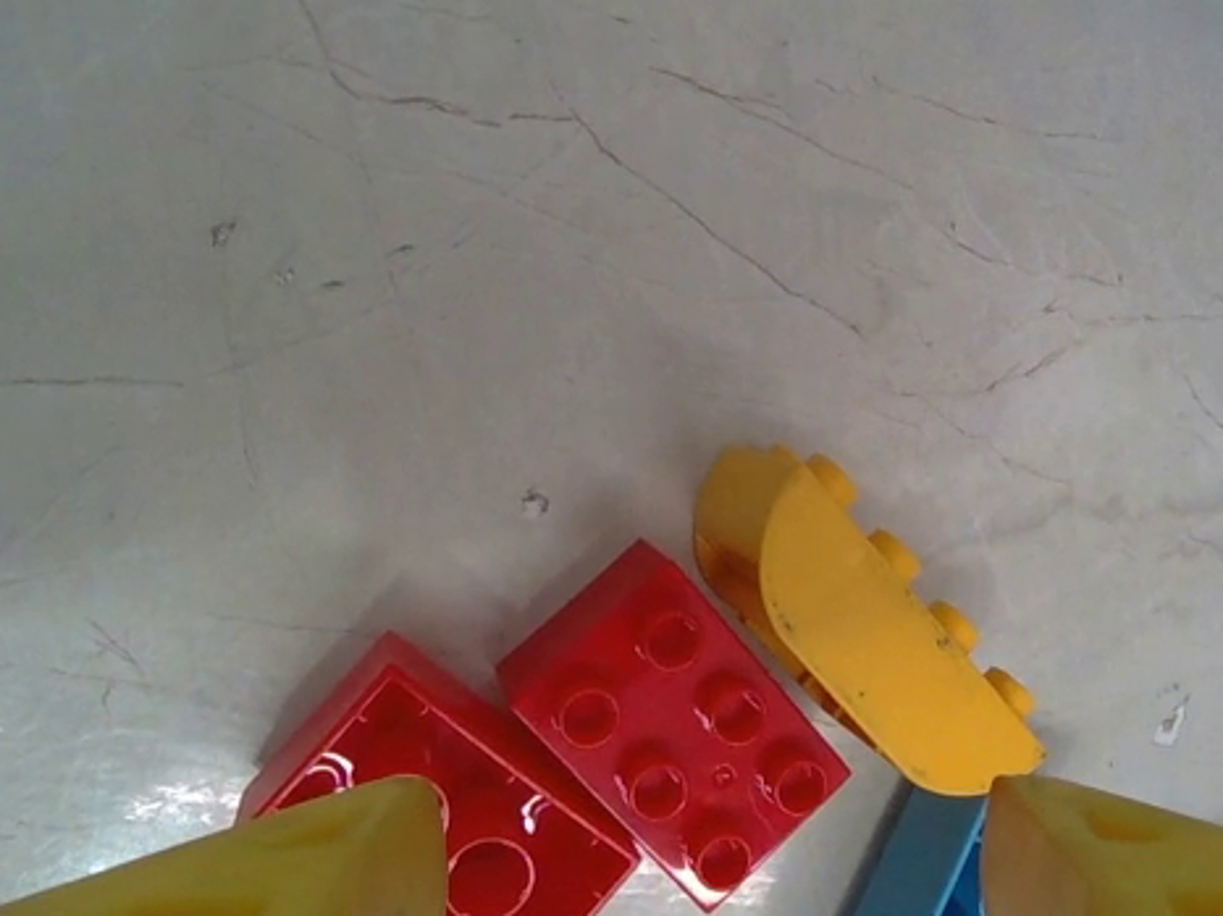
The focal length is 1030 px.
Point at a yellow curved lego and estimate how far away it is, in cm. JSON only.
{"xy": [820, 586], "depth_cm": 14.6}
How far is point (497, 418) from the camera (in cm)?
16.2
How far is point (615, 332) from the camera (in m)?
0.17
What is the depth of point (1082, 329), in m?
0.19
